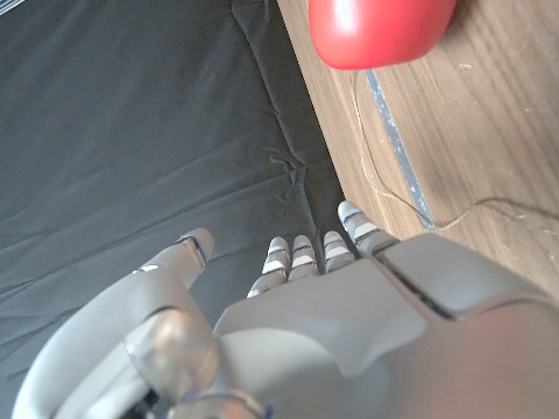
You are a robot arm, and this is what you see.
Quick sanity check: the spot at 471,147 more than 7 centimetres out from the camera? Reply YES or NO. YES
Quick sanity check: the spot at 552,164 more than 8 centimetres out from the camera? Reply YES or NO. YES
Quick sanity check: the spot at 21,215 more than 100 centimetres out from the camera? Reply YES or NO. NO
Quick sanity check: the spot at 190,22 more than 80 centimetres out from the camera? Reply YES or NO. NO
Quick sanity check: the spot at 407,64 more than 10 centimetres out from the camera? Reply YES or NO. YES
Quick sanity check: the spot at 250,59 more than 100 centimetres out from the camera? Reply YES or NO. NO
